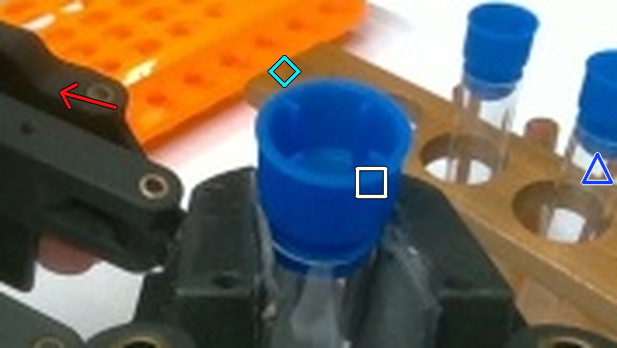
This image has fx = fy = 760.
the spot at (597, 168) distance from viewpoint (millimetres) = 174
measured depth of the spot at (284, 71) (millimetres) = 247
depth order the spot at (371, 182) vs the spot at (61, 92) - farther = spot at (61, 92)
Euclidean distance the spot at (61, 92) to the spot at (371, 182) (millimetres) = 84
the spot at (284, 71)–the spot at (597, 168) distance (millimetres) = 107
